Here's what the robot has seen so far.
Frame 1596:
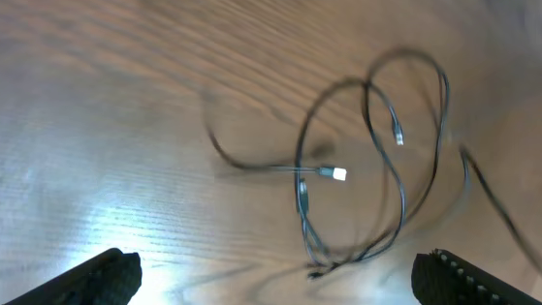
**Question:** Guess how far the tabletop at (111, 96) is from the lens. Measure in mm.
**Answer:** Around 282 millimetres.

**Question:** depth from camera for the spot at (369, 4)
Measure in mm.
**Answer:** Around 374 millimetres.

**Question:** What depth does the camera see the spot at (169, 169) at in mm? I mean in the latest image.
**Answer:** Around 318 millimetres.

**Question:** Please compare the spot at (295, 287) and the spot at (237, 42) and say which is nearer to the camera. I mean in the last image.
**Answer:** The spot at (237, 42).

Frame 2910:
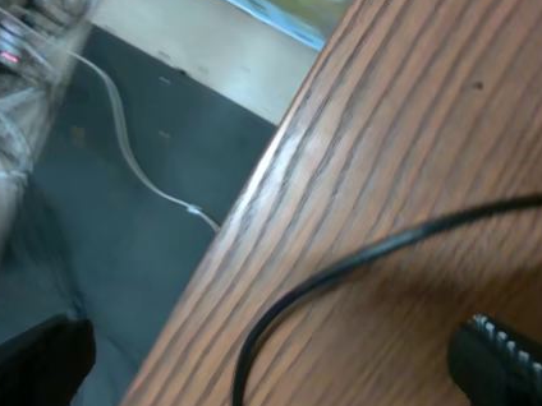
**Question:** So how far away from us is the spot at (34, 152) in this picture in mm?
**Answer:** Around 1159 millimetres.

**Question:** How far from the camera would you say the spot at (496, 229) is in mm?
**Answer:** Around 159 millimetres.

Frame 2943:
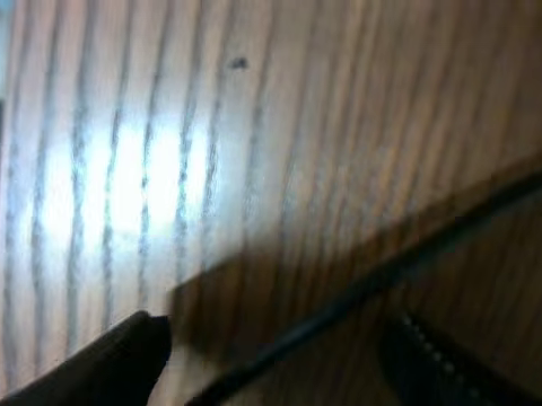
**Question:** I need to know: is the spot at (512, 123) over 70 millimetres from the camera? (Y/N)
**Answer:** Y.

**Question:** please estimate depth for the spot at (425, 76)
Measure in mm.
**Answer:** Around 86 millimetres.

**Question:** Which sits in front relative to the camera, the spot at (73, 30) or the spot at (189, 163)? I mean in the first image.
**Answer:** The spot at (73, 30).

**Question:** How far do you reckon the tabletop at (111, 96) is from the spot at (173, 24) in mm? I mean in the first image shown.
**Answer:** Around 87 millimetres.

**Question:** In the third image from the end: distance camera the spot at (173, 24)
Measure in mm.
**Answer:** Around 289 millimetres.

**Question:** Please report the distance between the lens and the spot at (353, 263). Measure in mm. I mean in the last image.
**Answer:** Around 96 millimetres.

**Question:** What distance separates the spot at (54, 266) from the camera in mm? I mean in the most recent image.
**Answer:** Around 105 millimetres.

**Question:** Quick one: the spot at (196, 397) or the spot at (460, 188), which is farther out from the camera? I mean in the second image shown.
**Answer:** The spot at (196, 397).

